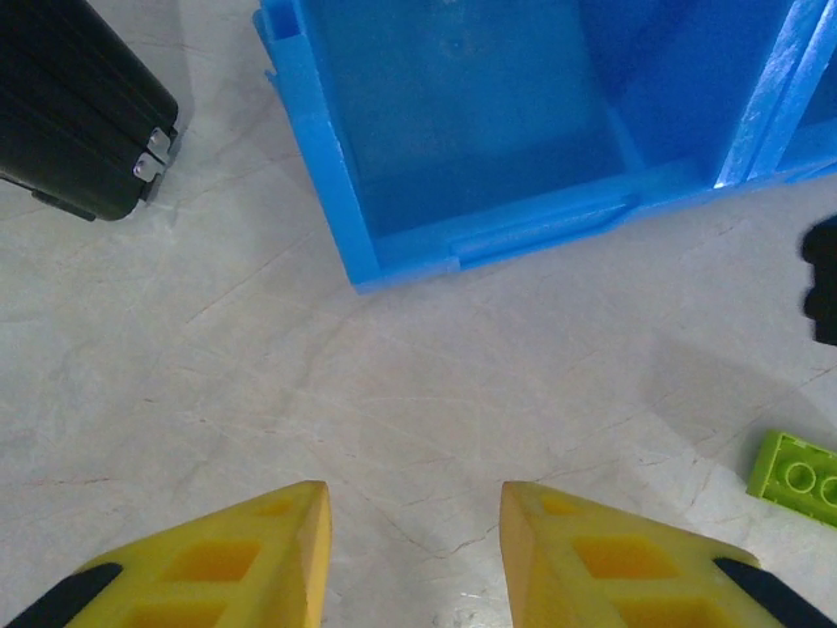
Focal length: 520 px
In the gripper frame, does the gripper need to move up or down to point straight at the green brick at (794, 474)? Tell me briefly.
It's down.
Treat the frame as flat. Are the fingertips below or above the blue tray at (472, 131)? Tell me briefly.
The fingertips appear below the blue tray at (472, 131) in the frame.
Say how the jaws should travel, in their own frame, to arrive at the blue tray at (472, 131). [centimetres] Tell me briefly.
Roughly 3.0 cm right, 4.4 cm up and 19.6 cm forward.
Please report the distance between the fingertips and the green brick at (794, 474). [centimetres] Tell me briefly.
Distance is 22.0 cm.
